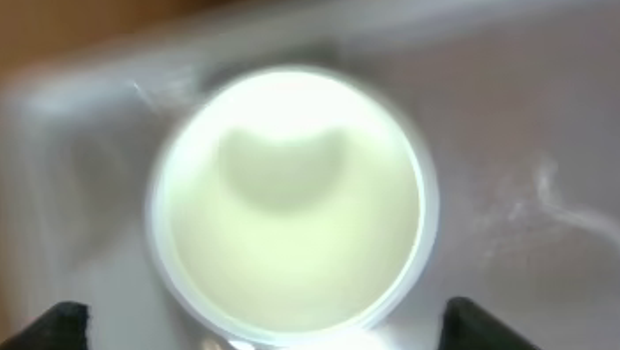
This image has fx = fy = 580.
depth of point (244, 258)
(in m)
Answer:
Roughly 0.150m.
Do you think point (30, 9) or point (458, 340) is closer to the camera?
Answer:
Should be point (458, 340).
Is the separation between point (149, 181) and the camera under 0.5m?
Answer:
Yes
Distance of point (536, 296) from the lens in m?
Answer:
It's about 0.258m away.
